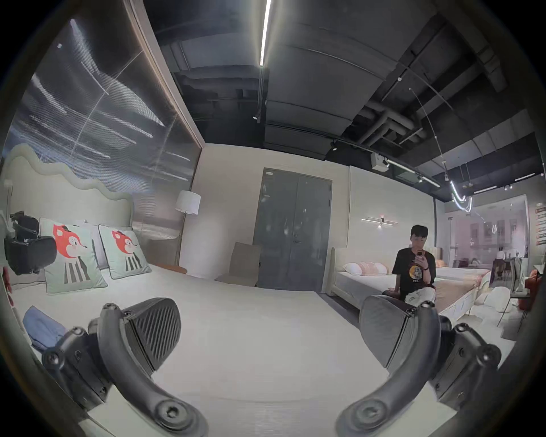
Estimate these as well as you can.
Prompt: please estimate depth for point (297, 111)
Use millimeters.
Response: About 2004mm.

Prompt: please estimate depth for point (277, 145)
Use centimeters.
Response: About 302.4cm.

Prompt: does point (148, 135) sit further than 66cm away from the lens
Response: Yes.

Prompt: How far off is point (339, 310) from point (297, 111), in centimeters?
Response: About 299.8cm.

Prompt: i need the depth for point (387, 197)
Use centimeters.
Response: About 328.3cm.

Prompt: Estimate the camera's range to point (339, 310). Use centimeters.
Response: About 203.6cm.

